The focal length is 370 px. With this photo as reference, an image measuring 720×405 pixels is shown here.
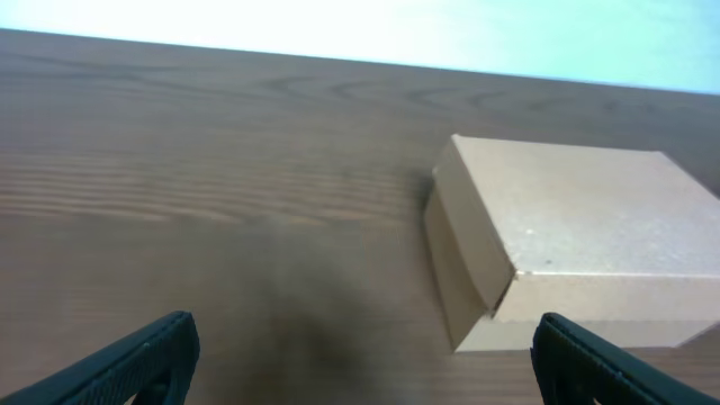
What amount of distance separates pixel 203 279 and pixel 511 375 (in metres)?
0.24

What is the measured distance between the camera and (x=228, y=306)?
0.27 meters

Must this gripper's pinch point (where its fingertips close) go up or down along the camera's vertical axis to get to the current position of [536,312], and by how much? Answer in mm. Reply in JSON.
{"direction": "down", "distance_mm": 29}

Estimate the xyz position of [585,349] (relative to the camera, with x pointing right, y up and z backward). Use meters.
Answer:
(0.046, -0.030, -0.074)

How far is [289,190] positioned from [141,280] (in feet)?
0.49

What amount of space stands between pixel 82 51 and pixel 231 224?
391 mm

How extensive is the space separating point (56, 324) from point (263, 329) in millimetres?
138

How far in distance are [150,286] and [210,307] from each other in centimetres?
5.1

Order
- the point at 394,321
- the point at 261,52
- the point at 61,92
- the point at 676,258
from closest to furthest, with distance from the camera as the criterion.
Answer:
the point at 676,258 < the point at 394,321 < the point at 61,92 < the point at 261,52

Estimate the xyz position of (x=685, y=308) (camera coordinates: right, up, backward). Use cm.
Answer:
(19.8, -6.5, -22.2)

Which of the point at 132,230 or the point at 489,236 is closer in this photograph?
the point at 489,236

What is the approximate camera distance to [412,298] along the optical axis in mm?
296

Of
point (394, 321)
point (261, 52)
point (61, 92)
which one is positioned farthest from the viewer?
point (261, 52)

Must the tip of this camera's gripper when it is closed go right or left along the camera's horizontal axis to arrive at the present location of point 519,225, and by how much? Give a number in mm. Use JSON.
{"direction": "right", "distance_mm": 94}

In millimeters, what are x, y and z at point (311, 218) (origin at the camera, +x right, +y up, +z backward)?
(-49, -15, -342)

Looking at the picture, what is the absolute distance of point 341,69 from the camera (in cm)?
55.7

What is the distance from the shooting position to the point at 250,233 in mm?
320

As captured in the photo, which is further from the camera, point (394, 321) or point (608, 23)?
point (608, 23)

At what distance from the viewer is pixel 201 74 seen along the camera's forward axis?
495 mm

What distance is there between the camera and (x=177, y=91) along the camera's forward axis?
45.9cm

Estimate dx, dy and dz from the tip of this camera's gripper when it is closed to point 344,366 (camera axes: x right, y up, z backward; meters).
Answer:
(-0.012, -0.079, -0.157)

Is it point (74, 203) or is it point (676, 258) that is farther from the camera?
point (74, 203)

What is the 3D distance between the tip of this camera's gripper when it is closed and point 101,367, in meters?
0.06

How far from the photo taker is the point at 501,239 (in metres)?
0.21

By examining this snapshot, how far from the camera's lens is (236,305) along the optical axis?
0.27 m

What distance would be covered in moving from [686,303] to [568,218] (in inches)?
3.32

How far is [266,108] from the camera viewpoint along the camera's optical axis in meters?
0.46
